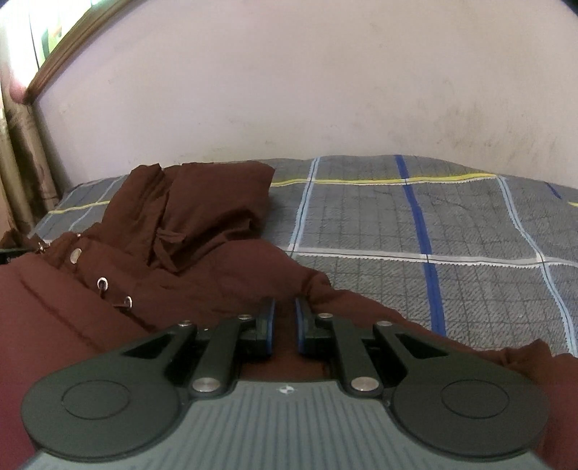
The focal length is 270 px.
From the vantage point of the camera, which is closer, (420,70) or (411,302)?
(411,302)

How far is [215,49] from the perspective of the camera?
0.297 metres

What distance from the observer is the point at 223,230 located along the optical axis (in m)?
0.188

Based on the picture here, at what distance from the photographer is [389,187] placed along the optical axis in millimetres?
246

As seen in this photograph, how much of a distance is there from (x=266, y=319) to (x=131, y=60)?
51.5 centimetres

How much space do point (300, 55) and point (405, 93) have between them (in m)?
0.140

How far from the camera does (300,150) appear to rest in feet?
1.193

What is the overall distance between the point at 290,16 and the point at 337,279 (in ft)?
1.050

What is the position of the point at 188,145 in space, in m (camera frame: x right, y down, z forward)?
(-0.177, -0.174, 0.414)

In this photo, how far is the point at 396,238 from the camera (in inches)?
7.63

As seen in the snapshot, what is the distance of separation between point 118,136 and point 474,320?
2.125 ft

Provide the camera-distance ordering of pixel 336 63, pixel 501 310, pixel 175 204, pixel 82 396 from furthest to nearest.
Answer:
pixel 336 63 → pixel 175 204 → pixel 501 310 → pixel 82 396

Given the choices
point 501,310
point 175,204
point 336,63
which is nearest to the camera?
point 501,310

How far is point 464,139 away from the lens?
0.279m

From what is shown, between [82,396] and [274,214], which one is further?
[274,214]

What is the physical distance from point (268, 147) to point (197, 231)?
0.241 meters

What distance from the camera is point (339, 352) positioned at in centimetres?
7.1

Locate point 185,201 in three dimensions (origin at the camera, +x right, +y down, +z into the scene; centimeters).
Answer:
(-7.9, -3.4, 18.7)

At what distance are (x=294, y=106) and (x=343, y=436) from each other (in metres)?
0.363

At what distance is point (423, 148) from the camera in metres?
0.308

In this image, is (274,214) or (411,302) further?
(274,214)

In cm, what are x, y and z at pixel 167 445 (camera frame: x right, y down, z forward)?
(-2.3, 3.6, 3.5)

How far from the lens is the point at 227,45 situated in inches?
11.45
